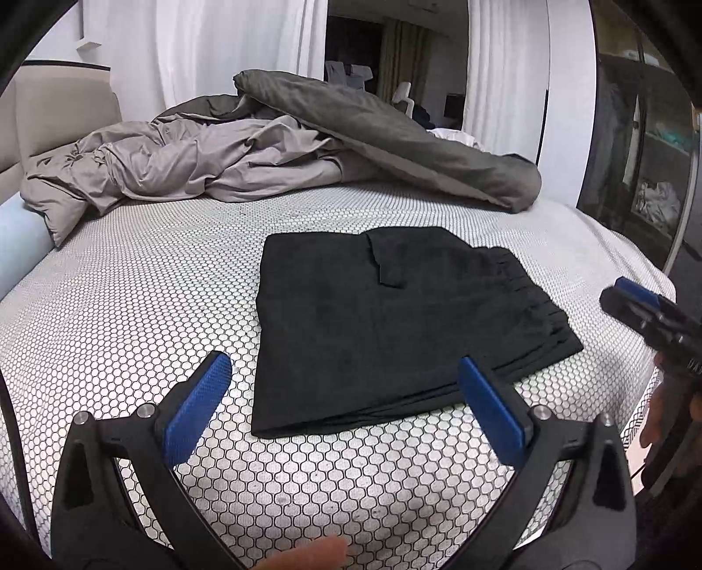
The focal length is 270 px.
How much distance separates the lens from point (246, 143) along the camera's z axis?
0.72 metres

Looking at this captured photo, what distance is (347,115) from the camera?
0.71 meters

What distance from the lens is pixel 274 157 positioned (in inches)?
28.00

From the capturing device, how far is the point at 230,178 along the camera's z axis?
0.69 metres

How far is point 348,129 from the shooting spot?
27.82 inches

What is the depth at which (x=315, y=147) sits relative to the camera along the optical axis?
0.72m

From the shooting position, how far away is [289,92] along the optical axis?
32.65 inches

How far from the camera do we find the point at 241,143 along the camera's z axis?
72.4 centimetres
